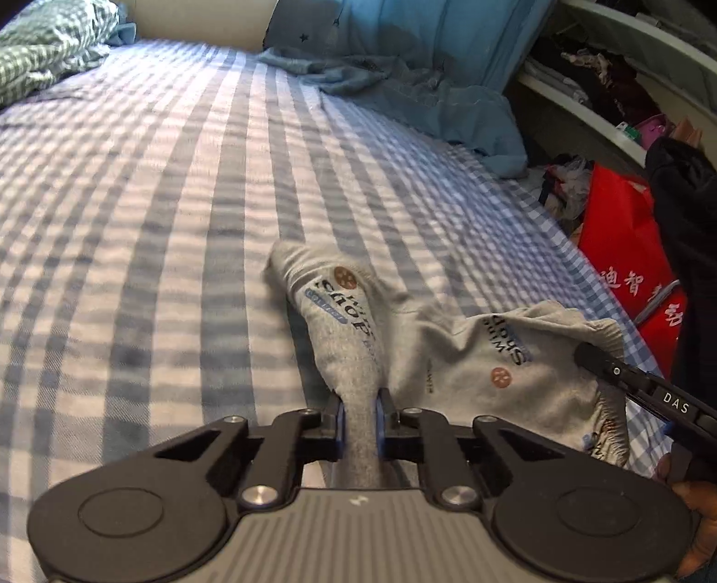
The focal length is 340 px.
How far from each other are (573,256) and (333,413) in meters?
0.733

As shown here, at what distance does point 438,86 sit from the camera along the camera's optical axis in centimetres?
109.6

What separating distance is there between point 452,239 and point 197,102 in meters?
0.469

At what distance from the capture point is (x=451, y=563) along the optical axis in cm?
3.9

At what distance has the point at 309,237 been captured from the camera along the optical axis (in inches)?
12.70

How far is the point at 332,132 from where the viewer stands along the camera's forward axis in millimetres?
569

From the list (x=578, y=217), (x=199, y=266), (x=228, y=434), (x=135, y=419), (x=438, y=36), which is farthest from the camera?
(x=438, y=36)

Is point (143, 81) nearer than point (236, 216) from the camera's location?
No

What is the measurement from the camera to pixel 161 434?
0.486 feet

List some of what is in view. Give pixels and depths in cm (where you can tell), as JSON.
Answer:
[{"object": "grey pants", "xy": [471, 358]}, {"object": "checked bed sheet", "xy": [150, 225], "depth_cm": 24.7}, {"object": "red bag", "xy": [627, 253], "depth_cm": 54.2}]

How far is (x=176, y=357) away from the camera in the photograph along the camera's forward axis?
18.6 cm

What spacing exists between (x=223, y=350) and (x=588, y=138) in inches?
61.51

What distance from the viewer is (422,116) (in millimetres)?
958

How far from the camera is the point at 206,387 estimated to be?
18.2 centimetres

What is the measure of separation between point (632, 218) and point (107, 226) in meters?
0.833

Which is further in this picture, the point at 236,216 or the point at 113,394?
the point at 236,216

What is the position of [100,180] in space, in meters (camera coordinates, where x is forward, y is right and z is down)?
(0.255, -0.258, -0.117)

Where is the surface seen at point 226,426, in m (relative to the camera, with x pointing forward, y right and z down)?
(0.085, -0.037, 0.037)
